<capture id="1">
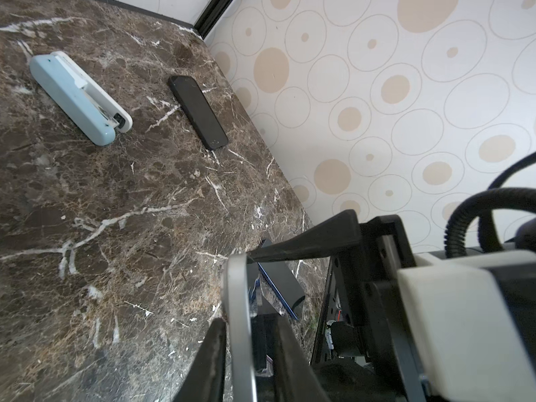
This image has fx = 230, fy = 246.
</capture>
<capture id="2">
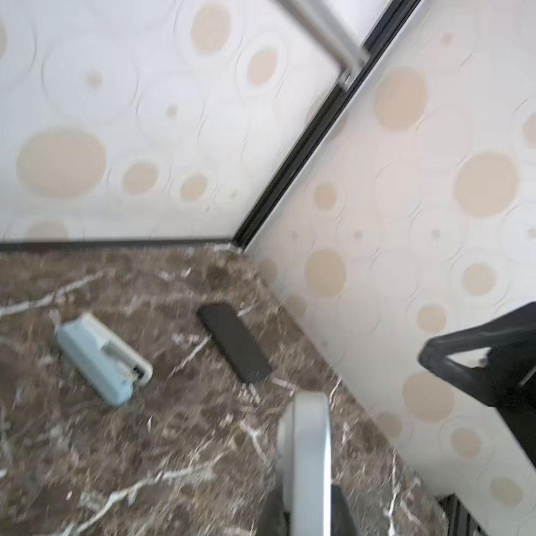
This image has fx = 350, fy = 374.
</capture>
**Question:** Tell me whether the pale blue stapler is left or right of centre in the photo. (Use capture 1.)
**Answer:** left

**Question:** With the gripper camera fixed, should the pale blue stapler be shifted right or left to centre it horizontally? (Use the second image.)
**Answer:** right

